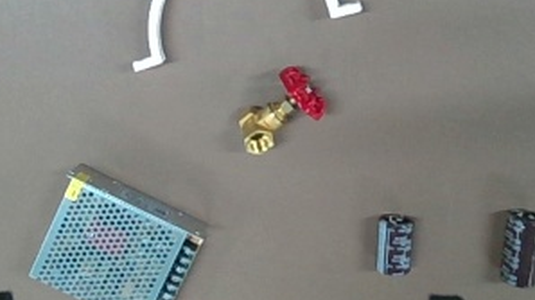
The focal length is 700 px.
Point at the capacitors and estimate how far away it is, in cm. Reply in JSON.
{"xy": [397, 243], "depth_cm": 60.1}
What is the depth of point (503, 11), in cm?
59.9
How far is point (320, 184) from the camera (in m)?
0.623
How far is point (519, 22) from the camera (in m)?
0.599
